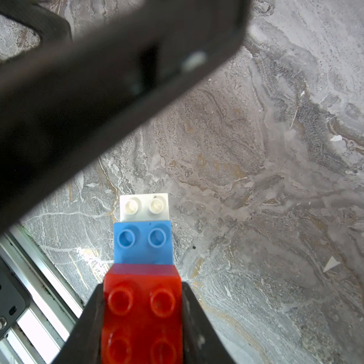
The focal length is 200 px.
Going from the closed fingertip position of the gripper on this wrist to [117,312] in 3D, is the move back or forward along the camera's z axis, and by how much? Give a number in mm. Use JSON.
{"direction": "back", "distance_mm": 20}

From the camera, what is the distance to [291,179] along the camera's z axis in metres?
0.27

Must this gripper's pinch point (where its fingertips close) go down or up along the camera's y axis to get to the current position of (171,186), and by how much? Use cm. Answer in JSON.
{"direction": "up", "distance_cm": 4.5}

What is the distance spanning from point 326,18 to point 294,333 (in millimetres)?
359

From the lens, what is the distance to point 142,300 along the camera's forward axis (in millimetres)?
78

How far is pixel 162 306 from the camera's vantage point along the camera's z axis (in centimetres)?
7.8

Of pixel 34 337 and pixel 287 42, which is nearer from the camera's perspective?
pixel 34 337

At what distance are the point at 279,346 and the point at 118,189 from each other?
233mm

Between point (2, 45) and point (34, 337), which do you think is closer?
point (34, 337)

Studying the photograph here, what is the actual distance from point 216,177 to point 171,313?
192mm

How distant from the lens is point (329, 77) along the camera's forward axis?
291mm

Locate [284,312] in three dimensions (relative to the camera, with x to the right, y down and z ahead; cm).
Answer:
(10.5, 12.8, 24.2)

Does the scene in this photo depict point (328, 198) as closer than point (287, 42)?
Yes

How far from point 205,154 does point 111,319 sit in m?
0.21

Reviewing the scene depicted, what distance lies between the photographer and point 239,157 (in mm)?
264

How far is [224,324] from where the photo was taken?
0.23 meters

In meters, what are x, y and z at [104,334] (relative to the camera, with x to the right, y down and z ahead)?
(-0.030, 0.054, 0.074)

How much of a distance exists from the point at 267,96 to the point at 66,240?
302 mm

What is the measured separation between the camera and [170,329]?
7.7 centimetres

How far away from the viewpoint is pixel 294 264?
25.1 cm

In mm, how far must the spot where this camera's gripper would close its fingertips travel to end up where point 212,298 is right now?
166

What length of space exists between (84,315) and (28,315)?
229 millimetres

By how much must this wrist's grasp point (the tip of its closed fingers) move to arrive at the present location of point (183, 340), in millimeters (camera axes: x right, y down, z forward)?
(18, 5, -16)

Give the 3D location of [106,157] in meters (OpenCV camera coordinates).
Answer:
(-0.098, -0.030, 0.249)

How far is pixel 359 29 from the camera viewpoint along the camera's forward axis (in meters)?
0.30
